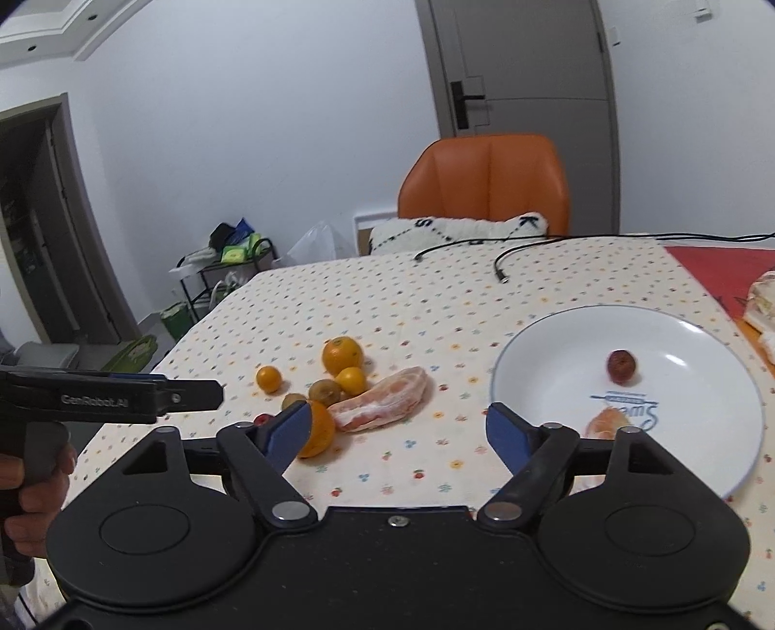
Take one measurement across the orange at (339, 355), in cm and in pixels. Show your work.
Real size ≈ 3.8 cm
Opposite edges: (322, 362), (360, 347)
Size in pixels = √((360 - 322)² + (362 - 347)²) = 41 px
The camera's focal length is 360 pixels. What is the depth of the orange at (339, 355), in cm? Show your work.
Distance = focal length · real size / size in pixels = 360 · 3.8 / 41 = 33.4 cm
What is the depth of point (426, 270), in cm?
51.6
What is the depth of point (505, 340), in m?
0.336
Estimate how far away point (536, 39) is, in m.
1.206
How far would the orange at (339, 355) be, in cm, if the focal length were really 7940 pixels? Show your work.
Distance = focal length · real size / size in pixels = 7940 · 3.8 / 41 = 735.9 cm
